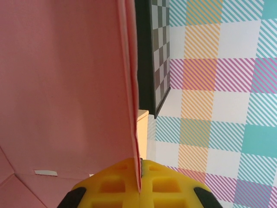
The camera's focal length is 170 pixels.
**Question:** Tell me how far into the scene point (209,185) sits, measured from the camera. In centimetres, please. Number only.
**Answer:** 54.3

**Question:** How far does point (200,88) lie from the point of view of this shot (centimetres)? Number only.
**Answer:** 48.5

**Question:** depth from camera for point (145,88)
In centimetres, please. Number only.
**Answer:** 34.9

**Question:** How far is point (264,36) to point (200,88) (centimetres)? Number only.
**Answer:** 19.0

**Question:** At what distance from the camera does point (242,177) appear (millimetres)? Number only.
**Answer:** 501

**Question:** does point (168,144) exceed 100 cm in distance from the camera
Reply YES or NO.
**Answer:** NO.

